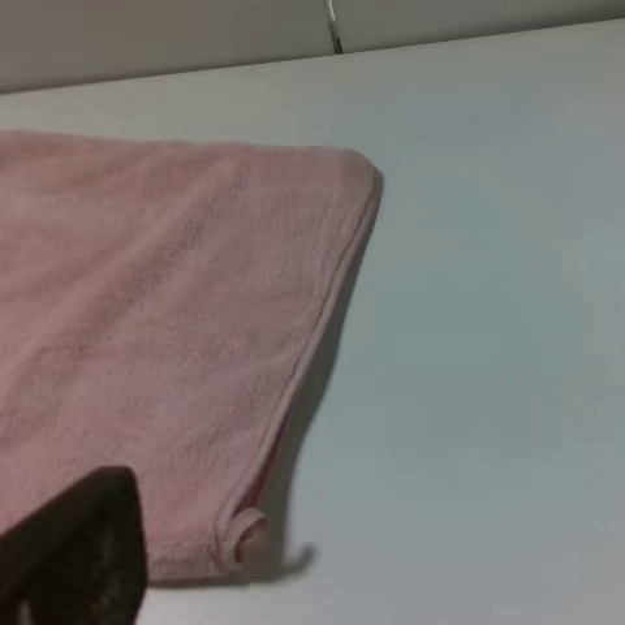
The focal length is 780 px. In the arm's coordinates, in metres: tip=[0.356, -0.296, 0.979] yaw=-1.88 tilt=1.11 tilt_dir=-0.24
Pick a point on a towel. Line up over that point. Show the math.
Towel: at (172, 272)
Going straight down, the gripper lands: below the picture
Error right in the picture ≈ -0.181 m
Error up in the picture ≈ 0.278 m
Picture right, in the arm's axes = (cos(yaw), sin(yaw)) = (cos(-1.88), sin(-1.88)) = (-0.304, -0.953)
Picture up, in the arm's axes = (-sin(yaw), cos(yaw)) = (0.953, -0.304)
Move = error right × picture right + error up × picture up = -0.181 × (-0.304, -0.953) + 0.278 × (0.953, -0.304) = (0.320, 0.088) m
Target = tip + move = (0.356, -0.296) + (0.320, 0.088) = (0.676, -0.208) m
Distance to move = √(0.320² + 0.088²) = 0.332 m
Already lined up (within 0.02 m)? 0.332 ≥ 0.02, so no
